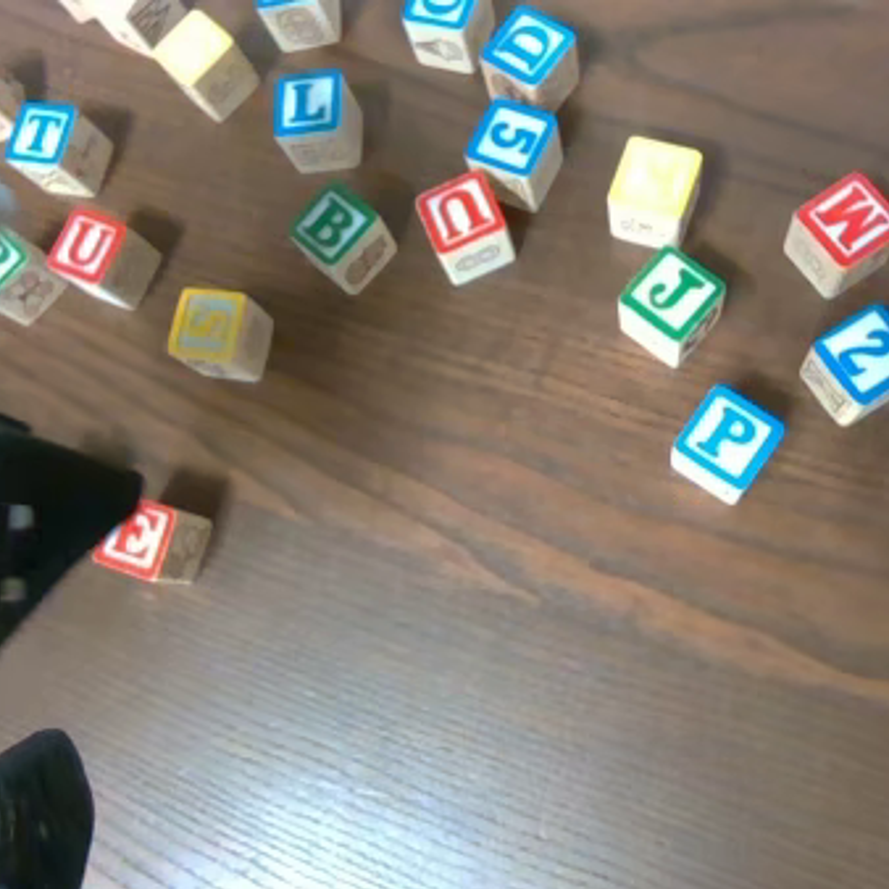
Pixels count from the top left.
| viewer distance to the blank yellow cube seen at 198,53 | 38.4 cm |
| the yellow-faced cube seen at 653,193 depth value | 33.3 cm |
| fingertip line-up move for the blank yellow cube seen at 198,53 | left: 13.7 cm; up: 8.3 cm |
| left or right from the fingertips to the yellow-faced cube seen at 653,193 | right |
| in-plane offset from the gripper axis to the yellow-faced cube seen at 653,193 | right: 5.9 cm; up: 3.1 cm |
